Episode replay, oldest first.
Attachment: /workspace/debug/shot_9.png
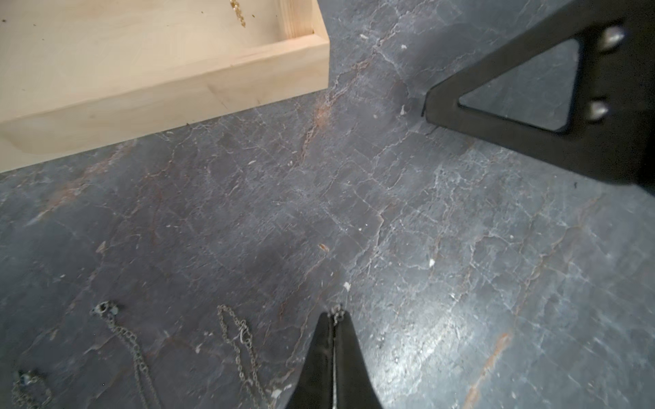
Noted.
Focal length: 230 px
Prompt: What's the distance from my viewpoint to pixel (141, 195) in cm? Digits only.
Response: 13.9

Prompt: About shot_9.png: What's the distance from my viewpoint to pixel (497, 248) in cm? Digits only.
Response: 14.2

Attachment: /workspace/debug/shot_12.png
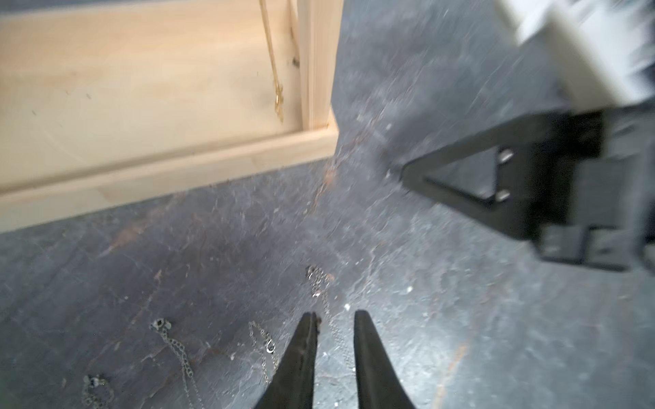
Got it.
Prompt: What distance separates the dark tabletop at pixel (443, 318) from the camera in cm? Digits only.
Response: 18.3

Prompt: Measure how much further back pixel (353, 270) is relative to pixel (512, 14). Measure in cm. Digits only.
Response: 6.3

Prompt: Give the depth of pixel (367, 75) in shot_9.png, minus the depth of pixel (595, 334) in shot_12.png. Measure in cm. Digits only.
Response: -3.2

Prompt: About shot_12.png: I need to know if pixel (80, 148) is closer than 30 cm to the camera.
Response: yes

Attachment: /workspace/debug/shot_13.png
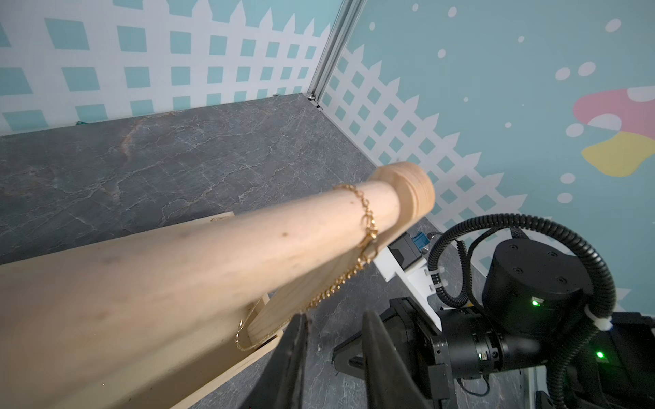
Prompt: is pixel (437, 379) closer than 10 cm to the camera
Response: no

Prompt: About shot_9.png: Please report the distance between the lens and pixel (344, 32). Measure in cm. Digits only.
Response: 16.5

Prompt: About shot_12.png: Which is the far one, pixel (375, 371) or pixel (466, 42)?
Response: pixel (466, 42)

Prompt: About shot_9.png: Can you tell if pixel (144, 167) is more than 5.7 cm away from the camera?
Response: yes

